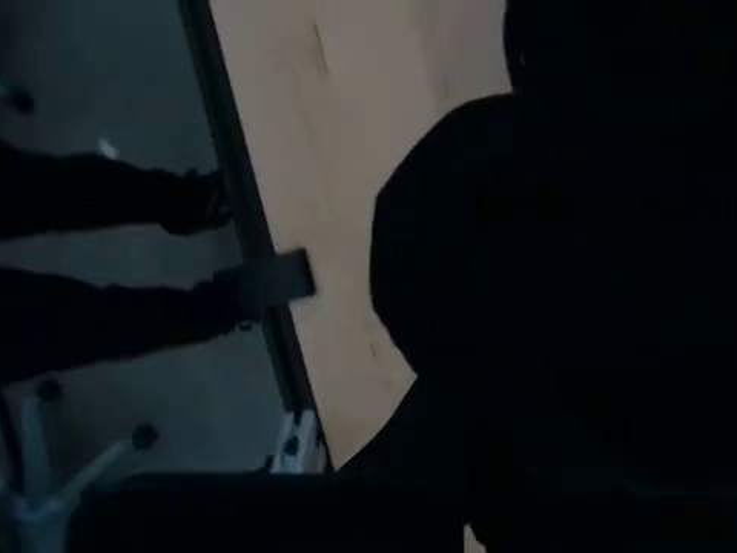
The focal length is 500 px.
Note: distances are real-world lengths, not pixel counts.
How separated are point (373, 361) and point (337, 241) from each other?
0.06 meters

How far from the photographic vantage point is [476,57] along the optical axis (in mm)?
213

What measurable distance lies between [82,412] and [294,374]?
1546 millimetres

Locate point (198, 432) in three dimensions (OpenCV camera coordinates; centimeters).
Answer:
(-45.0, 41.7, 137.0)

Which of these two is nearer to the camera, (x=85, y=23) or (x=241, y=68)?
(x=241, y=68)

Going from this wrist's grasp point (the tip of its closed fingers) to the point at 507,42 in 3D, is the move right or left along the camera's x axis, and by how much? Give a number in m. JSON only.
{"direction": "right", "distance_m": 0.037}

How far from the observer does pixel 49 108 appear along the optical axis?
1505mm

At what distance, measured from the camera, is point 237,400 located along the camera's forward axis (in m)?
1.30

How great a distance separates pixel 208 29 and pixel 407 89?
12.1 cm

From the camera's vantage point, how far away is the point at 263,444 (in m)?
1.28

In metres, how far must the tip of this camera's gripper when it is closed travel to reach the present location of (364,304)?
0.14

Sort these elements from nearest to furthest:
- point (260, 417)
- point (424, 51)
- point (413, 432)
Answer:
1. point (413, 432)
2. point (424, 51)
3. point (260, 417)

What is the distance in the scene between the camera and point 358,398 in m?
0.26

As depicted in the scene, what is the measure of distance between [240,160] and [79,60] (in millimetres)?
1474

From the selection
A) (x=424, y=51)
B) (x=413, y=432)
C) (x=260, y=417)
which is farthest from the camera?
(x=260, y=417)

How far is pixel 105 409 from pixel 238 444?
46.7cm

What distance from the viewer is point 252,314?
0.889ft

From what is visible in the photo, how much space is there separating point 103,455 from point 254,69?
155.7 cm

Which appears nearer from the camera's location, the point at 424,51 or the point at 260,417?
the point at 424,51

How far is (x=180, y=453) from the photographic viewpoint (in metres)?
1.41

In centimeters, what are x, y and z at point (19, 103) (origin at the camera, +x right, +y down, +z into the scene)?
(-102.6, -51.1, 156.3)

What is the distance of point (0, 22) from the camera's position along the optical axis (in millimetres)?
1547

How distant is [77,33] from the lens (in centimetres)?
143.4

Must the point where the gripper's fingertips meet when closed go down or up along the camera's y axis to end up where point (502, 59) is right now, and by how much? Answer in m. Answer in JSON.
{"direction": "up", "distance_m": 0.112}

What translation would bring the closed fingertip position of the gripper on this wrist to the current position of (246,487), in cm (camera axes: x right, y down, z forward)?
(-2.9, -0.5, -7.3)

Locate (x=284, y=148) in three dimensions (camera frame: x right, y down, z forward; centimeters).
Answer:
(-4.2, -6.6, 26.0)

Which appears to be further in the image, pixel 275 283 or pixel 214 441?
pixel 214 441
